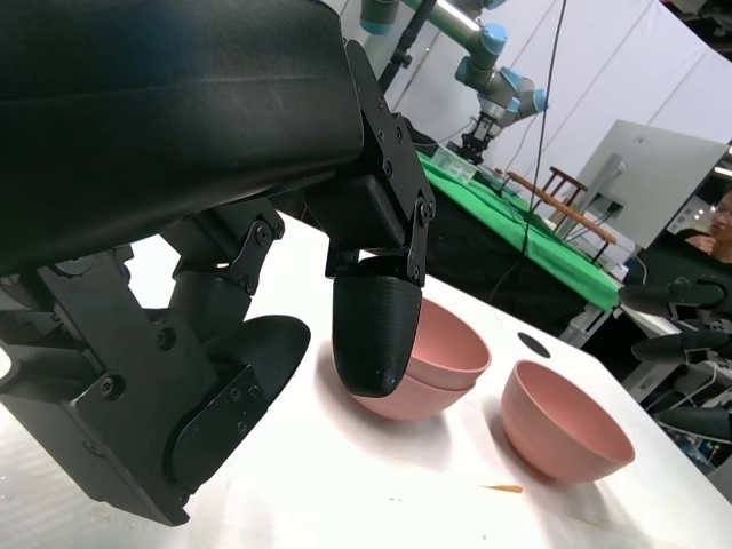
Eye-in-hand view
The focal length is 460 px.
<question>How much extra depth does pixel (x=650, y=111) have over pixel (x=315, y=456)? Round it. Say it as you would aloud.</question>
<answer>One hundred ninety-one centimetres.</answer>
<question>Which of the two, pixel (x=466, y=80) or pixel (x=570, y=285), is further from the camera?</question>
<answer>Pixel (x=466, y=80).</answer>
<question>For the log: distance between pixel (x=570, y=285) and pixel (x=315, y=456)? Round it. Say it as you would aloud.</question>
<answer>Ninety-nine centimetres.</answer>
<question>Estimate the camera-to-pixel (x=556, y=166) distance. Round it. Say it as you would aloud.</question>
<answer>Two hundred twenty-six centimetres.</answer>
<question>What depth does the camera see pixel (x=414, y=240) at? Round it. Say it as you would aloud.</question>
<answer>Fourteen centimetres.</answer>
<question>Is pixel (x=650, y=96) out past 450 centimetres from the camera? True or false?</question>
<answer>False.</answer>
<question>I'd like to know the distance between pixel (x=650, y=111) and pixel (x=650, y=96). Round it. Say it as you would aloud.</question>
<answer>Seven centimetres.</answer>
